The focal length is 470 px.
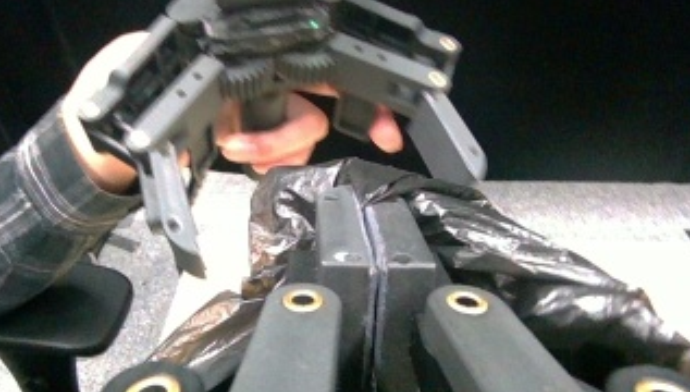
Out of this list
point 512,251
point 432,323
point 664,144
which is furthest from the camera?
point 664,144

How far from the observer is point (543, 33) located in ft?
3.59

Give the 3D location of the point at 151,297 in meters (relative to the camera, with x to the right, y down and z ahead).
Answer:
(-0.525, 0.274, 1.245)

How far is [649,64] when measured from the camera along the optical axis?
113.1 cm

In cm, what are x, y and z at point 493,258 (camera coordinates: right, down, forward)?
(2.8, 1.2, 9.2)

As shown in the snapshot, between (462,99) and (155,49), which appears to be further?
(462,99)

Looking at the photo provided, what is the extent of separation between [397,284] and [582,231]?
1433mm

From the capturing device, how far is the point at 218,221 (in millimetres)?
1431

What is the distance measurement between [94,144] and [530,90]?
118.0 cm

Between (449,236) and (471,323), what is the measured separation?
35 millimetres

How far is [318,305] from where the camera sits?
0.07m

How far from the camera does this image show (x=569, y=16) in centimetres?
106.5

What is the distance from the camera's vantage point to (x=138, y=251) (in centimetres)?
136.2

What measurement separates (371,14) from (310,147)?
0.275 ft

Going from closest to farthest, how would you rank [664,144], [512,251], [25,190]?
[512,251]
[25,190]
[664,144]

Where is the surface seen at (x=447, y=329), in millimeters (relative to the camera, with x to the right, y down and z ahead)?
(13, 18, 64)

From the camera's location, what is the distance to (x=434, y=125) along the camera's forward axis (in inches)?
7.26

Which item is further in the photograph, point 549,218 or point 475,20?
point 549,218

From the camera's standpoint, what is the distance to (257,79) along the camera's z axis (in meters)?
0.19

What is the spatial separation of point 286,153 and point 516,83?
106.1 cm

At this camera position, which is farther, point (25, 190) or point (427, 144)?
point (25, 190)

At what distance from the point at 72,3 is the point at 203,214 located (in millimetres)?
677

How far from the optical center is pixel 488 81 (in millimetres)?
1174
